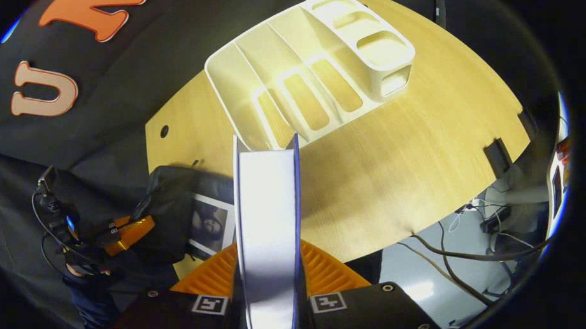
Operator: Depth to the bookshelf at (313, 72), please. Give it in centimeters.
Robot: ~45.2 cm.
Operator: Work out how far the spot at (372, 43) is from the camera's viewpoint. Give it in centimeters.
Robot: ~26.4 cm.
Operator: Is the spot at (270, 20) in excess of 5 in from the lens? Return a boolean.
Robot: True
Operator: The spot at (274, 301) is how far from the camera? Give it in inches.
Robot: ~3.9 in.
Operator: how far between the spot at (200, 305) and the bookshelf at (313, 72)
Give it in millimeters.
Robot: ~515 mm.
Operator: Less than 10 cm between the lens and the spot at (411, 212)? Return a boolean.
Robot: False
